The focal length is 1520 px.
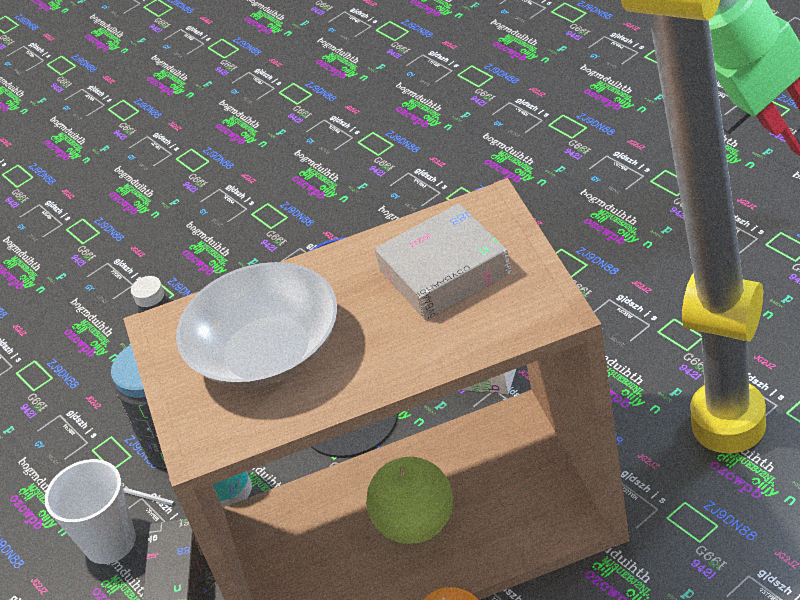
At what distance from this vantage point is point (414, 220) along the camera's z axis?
1.299m

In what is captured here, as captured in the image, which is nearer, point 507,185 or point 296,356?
point 296,356

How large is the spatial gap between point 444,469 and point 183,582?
26.7 cm

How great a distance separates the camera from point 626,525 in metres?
1.353

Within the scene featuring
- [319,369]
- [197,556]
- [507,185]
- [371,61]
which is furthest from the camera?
[371,61]

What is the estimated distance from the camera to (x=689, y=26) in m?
1.032

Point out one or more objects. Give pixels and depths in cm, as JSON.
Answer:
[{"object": "bowl", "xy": [257, 324], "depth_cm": 123.8}]

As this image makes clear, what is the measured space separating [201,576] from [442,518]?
0.778ft

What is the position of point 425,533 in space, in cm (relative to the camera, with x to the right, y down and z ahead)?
(2.3, 20.9, 135.9)

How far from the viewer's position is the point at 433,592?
1309 millimetres

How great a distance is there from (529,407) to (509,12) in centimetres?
69.4

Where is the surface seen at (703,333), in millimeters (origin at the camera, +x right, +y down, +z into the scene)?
(267, 30, 1340)

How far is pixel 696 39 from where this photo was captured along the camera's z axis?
3.426 feet

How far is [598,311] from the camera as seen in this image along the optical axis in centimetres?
157.7

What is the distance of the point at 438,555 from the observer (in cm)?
138.0

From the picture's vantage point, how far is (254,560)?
141.5 centimetres

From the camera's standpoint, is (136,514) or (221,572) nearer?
(221,572)

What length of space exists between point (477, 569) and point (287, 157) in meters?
0.677
